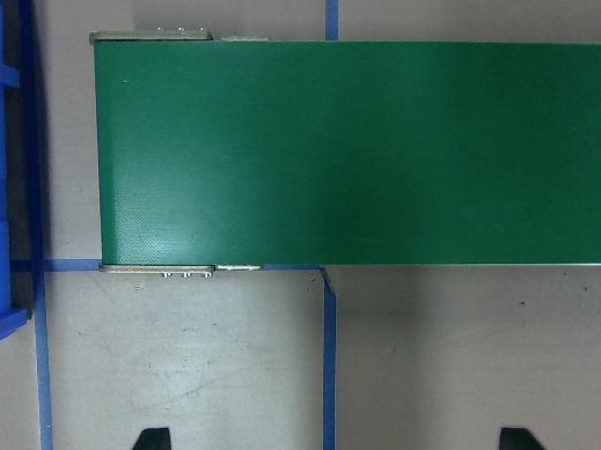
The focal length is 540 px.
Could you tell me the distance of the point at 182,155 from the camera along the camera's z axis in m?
0.366

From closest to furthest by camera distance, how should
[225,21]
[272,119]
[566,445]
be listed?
[272,119] < [225,21] < [566,445]

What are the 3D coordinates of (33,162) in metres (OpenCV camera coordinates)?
(-0.215, -0.050, 0.432)

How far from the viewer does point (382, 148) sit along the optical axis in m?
0.368

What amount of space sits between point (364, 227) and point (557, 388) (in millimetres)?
238

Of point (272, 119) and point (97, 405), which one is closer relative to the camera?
point (272, 119)

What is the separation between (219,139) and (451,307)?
235mm

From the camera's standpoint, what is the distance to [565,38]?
0.434m

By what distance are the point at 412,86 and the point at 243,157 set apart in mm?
124

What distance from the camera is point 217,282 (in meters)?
0.442

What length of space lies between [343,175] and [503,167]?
0.358ft

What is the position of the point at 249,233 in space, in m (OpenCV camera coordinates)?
(-0.035, 0.006, 0.369)

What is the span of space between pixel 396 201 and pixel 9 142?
0.309 m

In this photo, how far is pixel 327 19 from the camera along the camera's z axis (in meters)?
0.429

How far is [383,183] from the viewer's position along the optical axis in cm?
36.9

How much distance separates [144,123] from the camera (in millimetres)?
364

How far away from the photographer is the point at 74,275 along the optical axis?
43.9cm

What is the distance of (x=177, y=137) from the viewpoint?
0.365 m

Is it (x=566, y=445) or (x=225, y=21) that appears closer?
(x=225, y=21)

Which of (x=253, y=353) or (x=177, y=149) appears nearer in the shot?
(x=177, y=149)

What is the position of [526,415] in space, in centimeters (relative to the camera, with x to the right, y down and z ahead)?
(19.3, 16.4, 45.4)

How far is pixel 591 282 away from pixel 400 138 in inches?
8.67

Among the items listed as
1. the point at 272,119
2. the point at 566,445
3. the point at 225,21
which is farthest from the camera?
the point at 566,445
